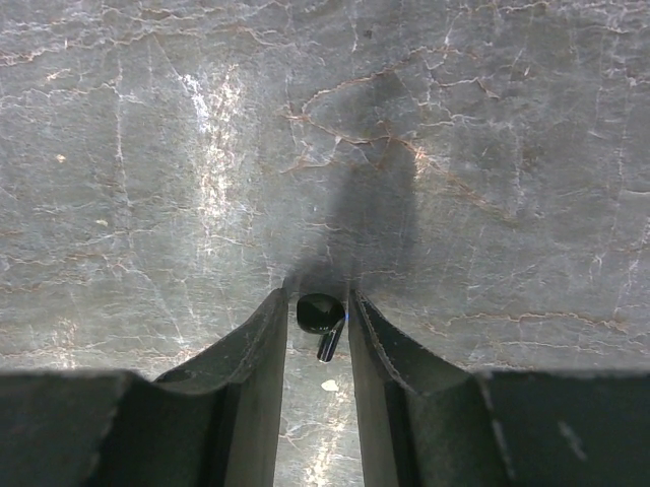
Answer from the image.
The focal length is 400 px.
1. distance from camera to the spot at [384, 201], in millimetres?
Around 137mm.
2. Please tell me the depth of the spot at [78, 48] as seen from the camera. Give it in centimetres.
Around 12.8cm.
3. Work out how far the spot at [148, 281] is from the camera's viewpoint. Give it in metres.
Around 0.157m.
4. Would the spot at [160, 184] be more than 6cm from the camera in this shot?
Yep.
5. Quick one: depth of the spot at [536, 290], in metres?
Around 0.144m.
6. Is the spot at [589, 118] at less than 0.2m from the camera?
Yep.
